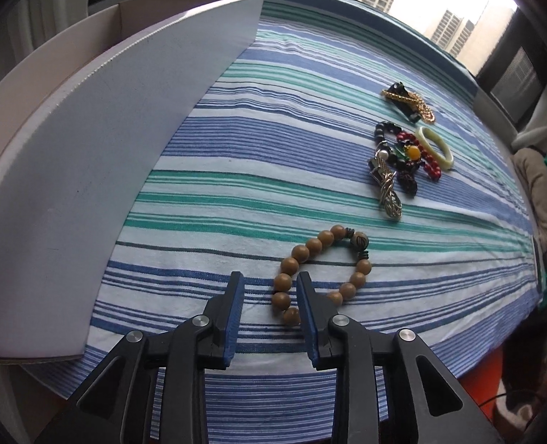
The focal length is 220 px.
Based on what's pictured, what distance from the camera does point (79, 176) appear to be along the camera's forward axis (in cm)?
7.5

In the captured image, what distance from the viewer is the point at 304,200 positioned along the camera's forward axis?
0.166 meters

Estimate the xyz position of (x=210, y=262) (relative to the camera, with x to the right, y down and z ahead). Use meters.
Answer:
(-0.039, 0.025, 0.132)

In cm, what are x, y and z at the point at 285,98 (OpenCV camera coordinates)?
(1.4, -13.9, 22.3)

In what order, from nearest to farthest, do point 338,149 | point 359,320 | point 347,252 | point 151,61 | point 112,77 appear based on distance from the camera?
1. point 112,77
2. point 151,61
3. point 359,320
4. point 347,252
5. point 338,149

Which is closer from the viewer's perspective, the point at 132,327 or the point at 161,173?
the point at 132,327

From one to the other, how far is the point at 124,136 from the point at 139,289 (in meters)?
0.094

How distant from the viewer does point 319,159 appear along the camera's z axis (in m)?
0.190

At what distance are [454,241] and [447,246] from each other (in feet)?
0.068

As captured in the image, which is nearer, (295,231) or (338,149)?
(295,231)

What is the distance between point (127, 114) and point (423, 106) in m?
0.478

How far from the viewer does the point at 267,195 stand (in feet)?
0.531

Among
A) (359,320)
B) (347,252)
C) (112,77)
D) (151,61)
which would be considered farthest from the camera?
(347,252)

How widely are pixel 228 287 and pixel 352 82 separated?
352mm

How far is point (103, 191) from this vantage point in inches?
3.87

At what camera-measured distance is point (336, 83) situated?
27.4 centimetres

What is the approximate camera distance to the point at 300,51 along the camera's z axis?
1.021 feet

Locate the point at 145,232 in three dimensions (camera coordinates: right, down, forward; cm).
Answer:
(-8.6, 0.7, 13.1)

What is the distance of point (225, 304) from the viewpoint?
0.295 ft

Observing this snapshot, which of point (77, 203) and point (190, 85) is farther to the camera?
point (190, 85)

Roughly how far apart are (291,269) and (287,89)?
0.212 meters

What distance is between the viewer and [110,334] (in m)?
0.098

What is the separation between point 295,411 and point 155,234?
145mm
